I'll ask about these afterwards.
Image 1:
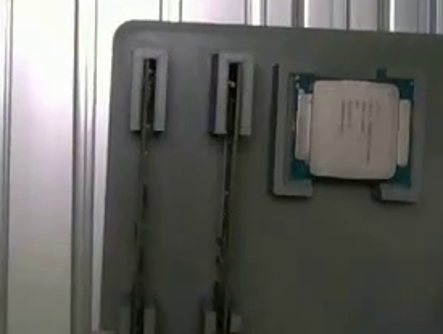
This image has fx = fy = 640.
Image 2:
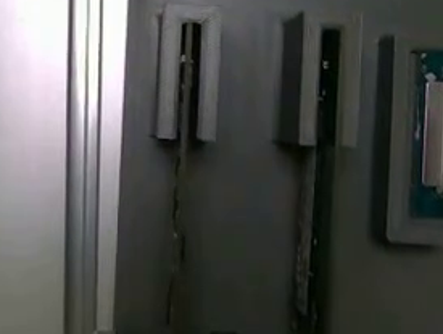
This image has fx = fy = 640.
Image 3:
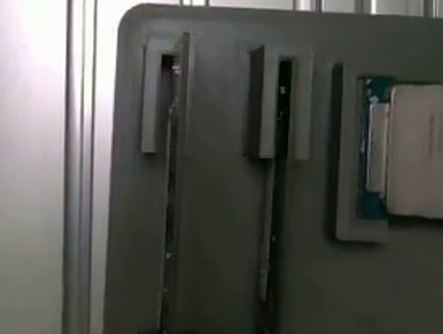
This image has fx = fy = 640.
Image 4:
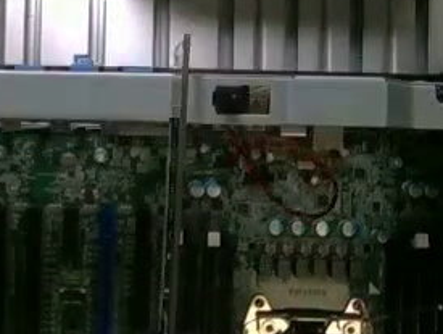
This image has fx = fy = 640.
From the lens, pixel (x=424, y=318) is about forty centimetres away.
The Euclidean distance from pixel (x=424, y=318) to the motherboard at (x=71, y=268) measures twenty-one centimetres.
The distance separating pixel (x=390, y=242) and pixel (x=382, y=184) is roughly three centimetres.
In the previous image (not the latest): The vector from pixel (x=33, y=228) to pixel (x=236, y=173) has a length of seven centimetres.
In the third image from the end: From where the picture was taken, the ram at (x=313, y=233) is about eighteen centimetres away.
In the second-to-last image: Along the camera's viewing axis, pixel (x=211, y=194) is twenty-two centimetres out.
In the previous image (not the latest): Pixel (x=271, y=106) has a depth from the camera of twenty centimetres.
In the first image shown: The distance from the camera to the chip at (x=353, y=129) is twenty-nine centimetres.
